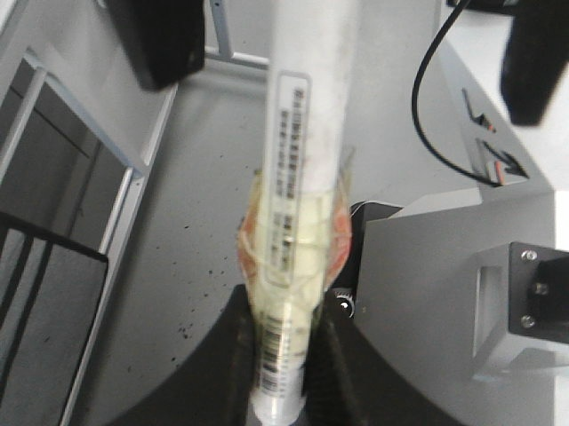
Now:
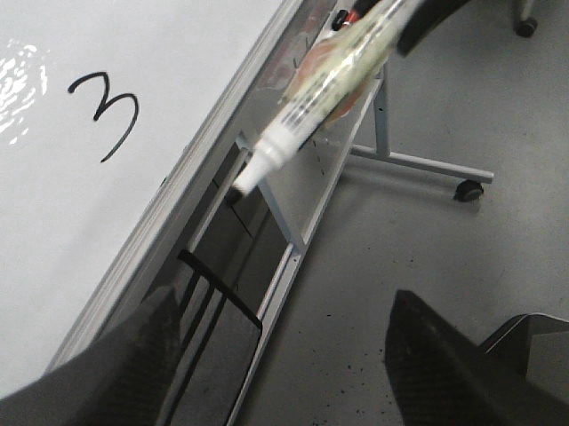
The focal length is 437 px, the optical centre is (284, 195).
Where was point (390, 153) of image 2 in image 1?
[234, 54]
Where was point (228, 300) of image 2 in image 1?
[56, 246]
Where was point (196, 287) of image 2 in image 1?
[7, 242]
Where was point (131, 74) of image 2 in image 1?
out of view
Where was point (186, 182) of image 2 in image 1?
out of view
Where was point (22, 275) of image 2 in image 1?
out of view
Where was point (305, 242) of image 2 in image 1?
[147, 163]
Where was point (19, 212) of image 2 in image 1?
out of view
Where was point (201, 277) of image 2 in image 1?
[10, 230]
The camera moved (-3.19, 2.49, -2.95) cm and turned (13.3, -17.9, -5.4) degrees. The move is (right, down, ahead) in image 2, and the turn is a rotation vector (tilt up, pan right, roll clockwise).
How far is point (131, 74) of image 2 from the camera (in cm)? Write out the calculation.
Match in image 1: out of view, so can't triangulate
Estimated depth: about 34.2 cm
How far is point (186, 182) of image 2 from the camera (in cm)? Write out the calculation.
Match in image 1: out of view, so can't triangulate
Estimated depth: about 36.6 cm
